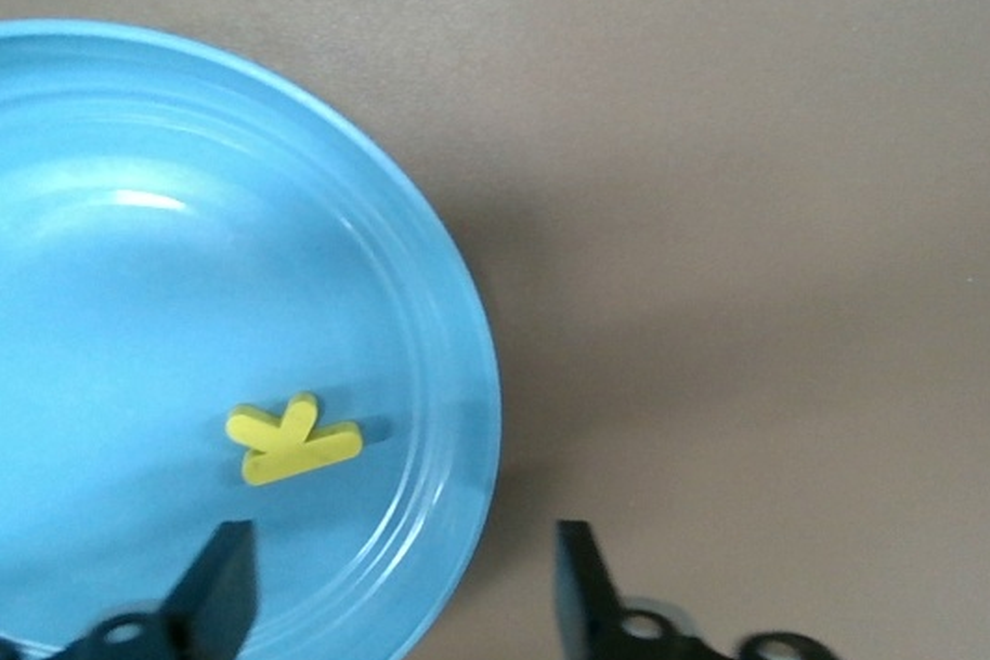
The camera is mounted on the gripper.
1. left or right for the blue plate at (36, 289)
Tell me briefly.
The answer is left.
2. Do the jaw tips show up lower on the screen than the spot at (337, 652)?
No.
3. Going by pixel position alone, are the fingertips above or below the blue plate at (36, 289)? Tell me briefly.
The fingertips appear below the blue plate at (36, 289) in the image.
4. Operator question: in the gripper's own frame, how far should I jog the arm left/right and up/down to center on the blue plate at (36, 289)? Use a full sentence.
It's 9.5 cm to the left and 5.8 cm up in the gripper's frame.
